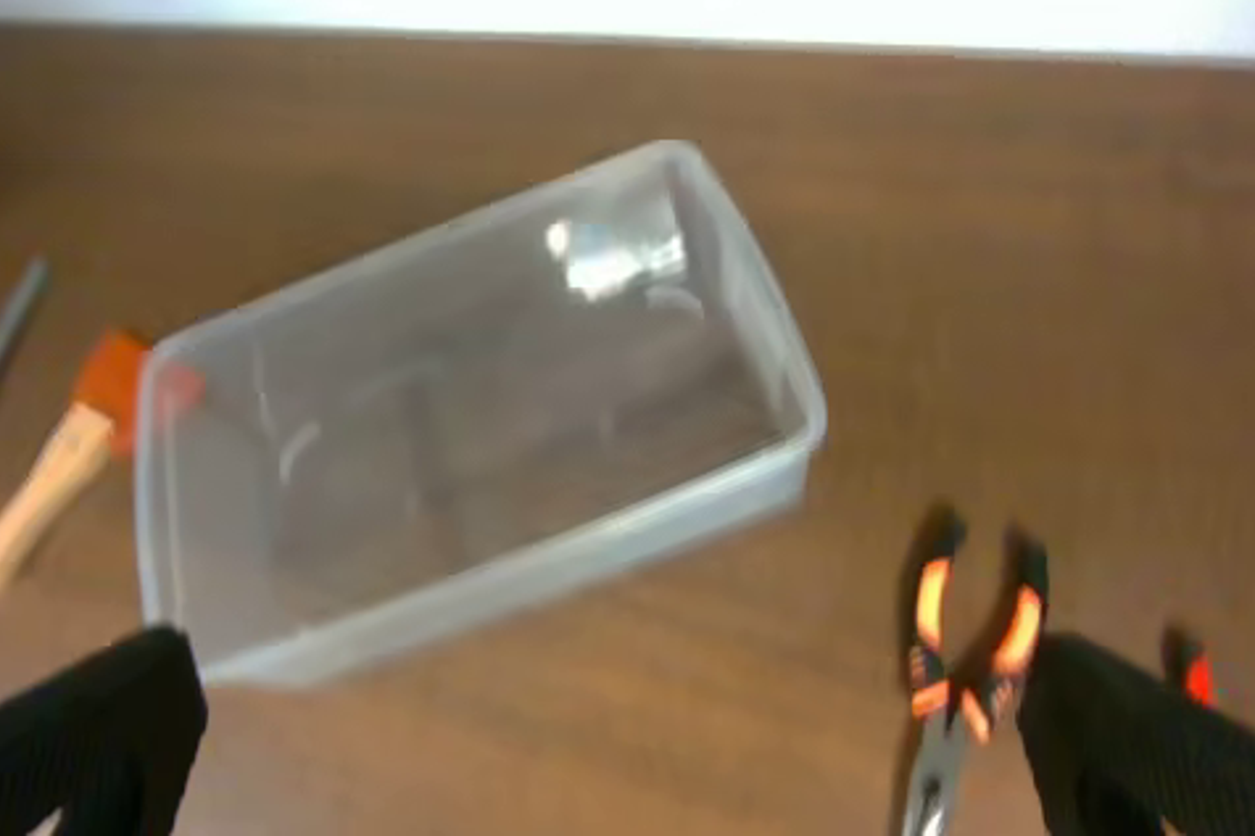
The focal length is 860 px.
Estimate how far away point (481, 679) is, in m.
0.437
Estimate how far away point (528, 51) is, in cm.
65.2
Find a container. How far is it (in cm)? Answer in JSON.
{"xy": [507, 410], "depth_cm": 50.7}
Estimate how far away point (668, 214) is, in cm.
48.4
